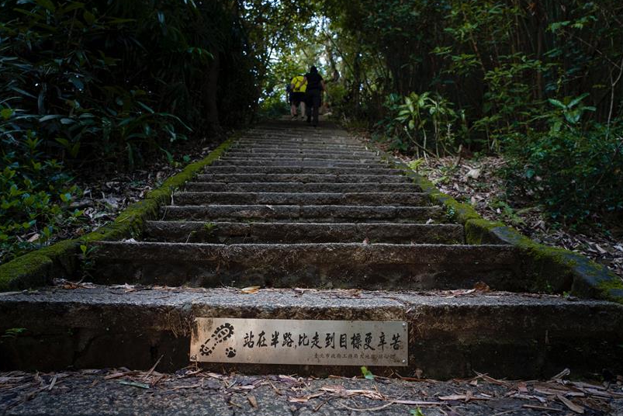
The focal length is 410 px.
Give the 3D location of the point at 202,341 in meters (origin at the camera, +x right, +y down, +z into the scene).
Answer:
(-0.46, 0.57, 1.71)

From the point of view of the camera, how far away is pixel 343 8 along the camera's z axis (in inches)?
385

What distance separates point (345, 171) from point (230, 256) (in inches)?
113

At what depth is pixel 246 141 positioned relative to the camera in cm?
735

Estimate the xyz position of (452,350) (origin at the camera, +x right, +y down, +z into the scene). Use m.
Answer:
(0.60, 0.61, 1.76)

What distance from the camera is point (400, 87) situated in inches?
338

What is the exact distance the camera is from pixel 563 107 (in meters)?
4.17

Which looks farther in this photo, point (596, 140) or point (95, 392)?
point (596, 140)

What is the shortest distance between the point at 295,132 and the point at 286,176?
4.67 meters

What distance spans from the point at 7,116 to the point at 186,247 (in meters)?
1.94

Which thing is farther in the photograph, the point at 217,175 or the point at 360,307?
the point at 217,175

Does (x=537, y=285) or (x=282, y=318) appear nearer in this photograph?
(x=282, y=318)

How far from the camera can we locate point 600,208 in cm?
344

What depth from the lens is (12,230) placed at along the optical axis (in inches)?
109

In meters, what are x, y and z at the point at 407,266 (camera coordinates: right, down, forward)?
(0.58, 0.35, 2.47)

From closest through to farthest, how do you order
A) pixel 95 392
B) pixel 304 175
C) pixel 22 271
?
pixel 95 392, pixel 22 271, pixel 304 175

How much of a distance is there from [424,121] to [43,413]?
5.90 m

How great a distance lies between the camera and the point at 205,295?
2037 millimetres

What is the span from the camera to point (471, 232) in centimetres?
305

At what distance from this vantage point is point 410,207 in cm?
351

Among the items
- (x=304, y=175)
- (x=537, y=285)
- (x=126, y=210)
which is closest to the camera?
(x=537, y=285)

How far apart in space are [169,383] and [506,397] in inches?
51.2

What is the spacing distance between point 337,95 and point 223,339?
12977mm
